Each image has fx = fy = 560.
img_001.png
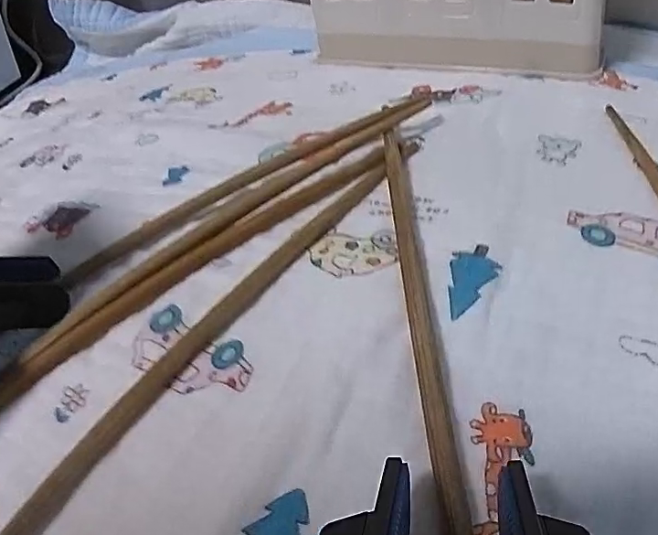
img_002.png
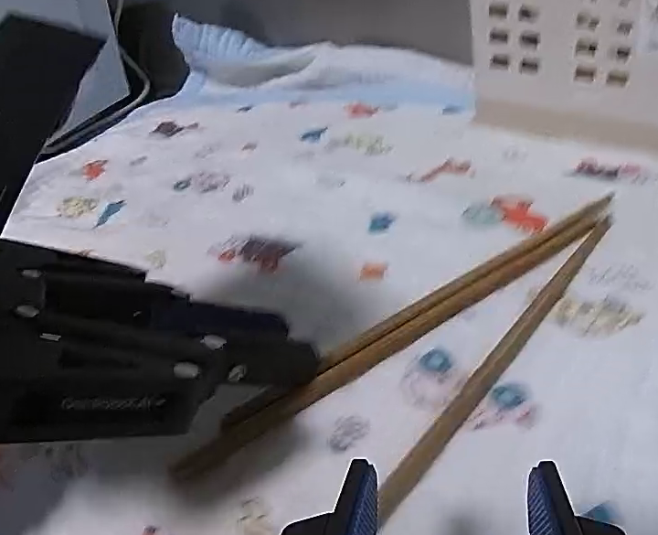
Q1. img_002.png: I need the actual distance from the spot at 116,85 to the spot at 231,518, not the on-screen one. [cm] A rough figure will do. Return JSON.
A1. {"value_cm": 58}

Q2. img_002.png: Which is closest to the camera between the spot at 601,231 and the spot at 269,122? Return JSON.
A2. {"value": "spot at 601,231"}

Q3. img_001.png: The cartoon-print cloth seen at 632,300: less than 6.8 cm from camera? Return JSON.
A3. {"value": false}

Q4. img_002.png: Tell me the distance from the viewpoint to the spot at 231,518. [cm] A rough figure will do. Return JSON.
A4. {"value_cm": 18}

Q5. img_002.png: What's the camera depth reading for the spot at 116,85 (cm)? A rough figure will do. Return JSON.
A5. {"value_cm": 62}

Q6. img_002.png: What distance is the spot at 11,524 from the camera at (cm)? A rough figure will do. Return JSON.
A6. {"value_cm": 19}

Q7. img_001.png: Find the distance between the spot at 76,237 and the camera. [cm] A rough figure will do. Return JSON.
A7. {"value_cm": 26}

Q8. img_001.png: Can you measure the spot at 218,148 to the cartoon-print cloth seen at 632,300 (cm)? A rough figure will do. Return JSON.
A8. {"value_cm": 22}

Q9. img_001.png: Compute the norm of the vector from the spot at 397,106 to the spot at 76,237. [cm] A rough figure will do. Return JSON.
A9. {"value_cm": 18}

